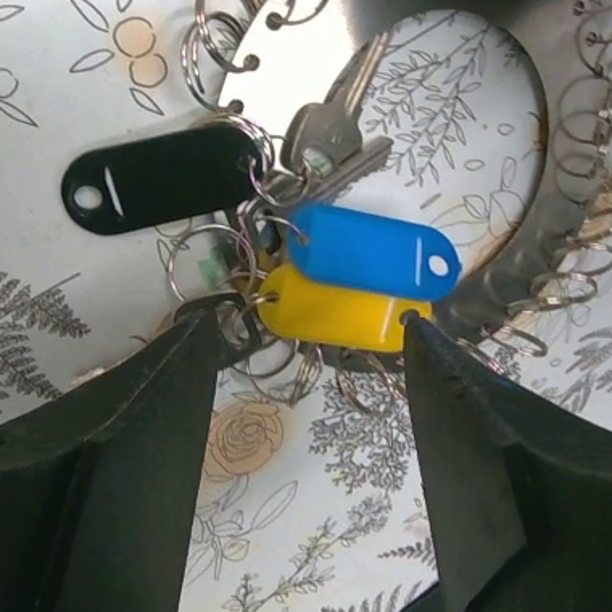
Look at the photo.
Q1. If the photo is revealed on screen with a downward wipe, which of the blue tag at 343,247 or the silver key at 324,126 shows up first?
A1. The silver key.

Q2. A cursor meant for the silver key at 324,126 was placed on the black tag at 182,174 by mistake. Which direction, as seen in this photo, corrects it: right or left?
A2. Right.

Q3. If a robot asked for the rightmost of the black tag at 182,174 and the silver key at 324,126 picked the black tag at 182,174, did it make a mistake?
A3. Yes.

